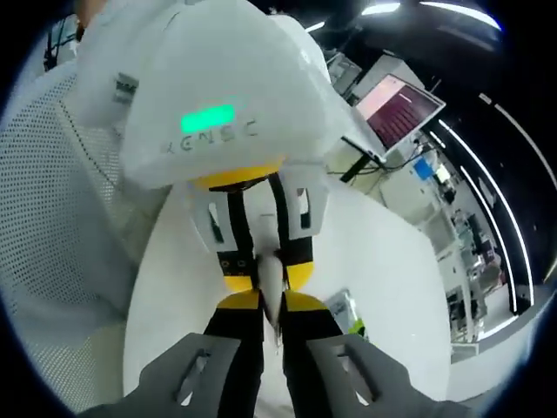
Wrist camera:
<question>Estimate the real-world distance between point (397, 245) and point (340, 226).</question>
<answer>Roughly 278 mm</answer>
<question>Estimate the real-world distance between the tube @ (271, 292) and point (359, 111).</question>
<answer>Roughly 684 mm</answer>
<question>Estimate the real-world distance between point (171, 231) and point (361, 138).</question>
<answer>Roughly 466 mm</answer>
